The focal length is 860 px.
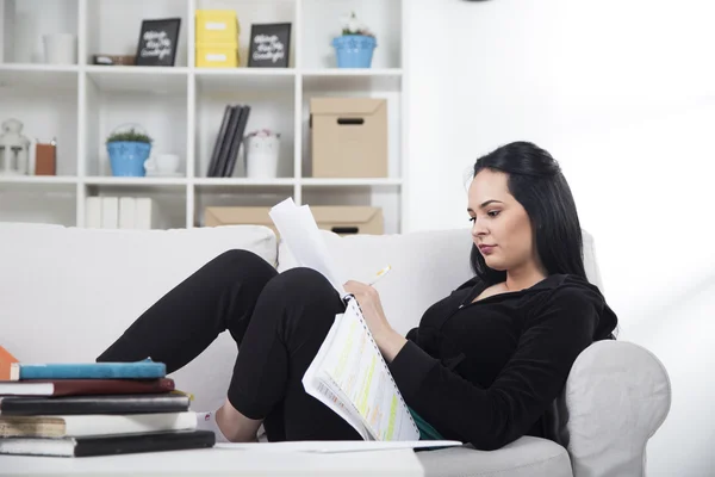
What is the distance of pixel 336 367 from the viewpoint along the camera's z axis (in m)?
1.08

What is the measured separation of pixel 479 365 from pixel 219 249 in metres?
0.71

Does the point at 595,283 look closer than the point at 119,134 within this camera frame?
Yes

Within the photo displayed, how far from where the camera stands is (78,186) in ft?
10.6

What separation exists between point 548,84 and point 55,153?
198cm

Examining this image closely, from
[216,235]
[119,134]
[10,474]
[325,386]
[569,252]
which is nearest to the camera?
[10,474]

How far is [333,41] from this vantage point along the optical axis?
134 inches

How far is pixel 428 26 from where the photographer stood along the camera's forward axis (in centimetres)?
356

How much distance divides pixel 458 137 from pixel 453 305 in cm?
186

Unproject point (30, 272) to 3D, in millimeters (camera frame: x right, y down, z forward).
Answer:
(-727, 75, 1915)

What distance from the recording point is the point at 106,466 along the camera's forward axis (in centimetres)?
86

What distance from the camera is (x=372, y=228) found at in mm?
3240

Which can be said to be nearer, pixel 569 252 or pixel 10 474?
pixel 10 474

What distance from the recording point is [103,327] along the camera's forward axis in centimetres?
189

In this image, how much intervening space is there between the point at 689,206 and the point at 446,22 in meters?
1.21

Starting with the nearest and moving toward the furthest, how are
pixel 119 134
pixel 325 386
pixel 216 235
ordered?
pixel 325 386
pixel 216 235
pixel 119 134

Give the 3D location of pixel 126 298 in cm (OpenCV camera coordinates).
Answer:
(-51, 13, 192)

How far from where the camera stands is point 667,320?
10.6 feet

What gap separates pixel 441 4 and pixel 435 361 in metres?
2.49

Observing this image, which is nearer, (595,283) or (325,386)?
(325,386)

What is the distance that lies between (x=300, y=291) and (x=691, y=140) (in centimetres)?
246

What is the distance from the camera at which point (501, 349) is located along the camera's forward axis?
1569 mm

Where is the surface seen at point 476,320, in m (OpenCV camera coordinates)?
(0.22, 0.15, 1.62)
